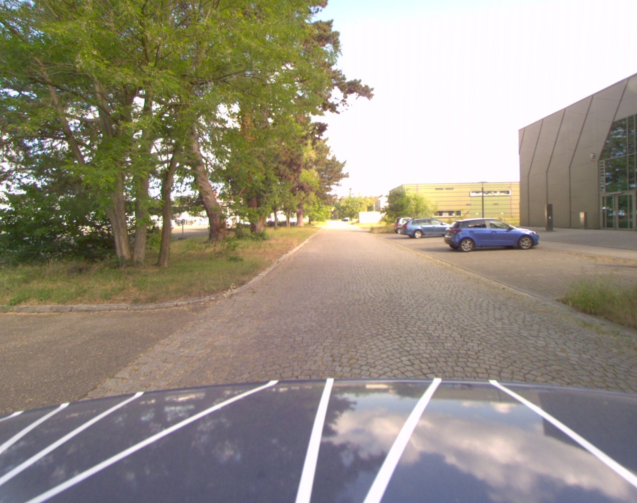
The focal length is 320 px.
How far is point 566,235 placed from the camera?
779 inches

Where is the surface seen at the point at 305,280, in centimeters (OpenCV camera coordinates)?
(-34, 78, 901)

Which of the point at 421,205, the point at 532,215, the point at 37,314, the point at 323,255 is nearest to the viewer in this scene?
the point at 37,314

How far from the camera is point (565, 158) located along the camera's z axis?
2479cm

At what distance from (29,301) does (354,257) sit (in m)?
10.1

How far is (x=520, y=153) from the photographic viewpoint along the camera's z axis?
3062cm

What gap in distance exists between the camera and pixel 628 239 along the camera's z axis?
15.8 metres

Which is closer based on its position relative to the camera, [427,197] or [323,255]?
[323,255]

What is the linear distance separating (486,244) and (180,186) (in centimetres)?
1281

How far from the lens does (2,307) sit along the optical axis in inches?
248

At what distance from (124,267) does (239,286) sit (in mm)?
3296

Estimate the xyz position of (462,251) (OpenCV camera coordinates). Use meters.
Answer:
(6.44, -0.02, 13.97)

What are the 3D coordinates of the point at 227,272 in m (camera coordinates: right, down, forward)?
(-2.49, 0.55, 9.01)

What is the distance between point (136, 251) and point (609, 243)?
20031mm

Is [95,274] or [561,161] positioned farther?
[561,161]

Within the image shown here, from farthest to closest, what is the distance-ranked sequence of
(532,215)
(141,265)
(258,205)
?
(532,215), (258,205), (141,265)

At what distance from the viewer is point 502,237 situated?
1374cm

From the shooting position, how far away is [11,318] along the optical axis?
19.7 ft

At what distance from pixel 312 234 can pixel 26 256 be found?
77.8ft

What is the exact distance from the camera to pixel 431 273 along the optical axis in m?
9.59

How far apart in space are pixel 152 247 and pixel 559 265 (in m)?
17.2

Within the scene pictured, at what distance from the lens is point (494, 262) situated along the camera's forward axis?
1155 centimetres

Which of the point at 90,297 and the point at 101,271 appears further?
the point at 101,271
